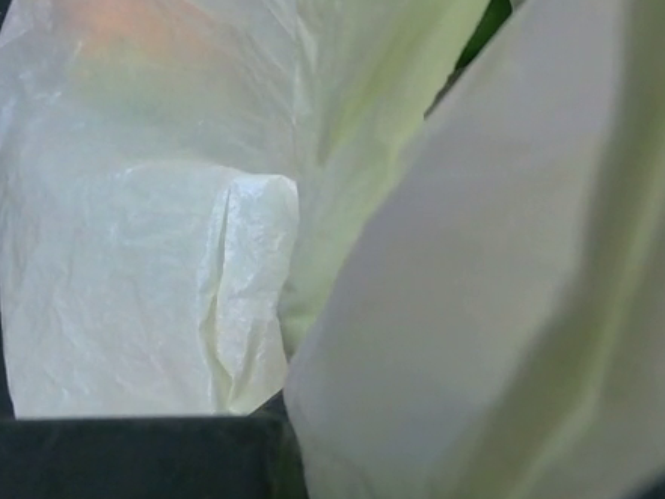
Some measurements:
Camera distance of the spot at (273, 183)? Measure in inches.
Roughly 5.2 inches from the viewpoint.
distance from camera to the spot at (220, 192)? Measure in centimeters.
It's 13.6 centimeters away.
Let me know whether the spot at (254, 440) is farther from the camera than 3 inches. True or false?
False.
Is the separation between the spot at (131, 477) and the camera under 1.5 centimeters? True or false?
False.
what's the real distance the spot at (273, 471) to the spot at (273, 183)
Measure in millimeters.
~101 millimeters
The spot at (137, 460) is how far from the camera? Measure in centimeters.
Depth: 3.4 centimeters.
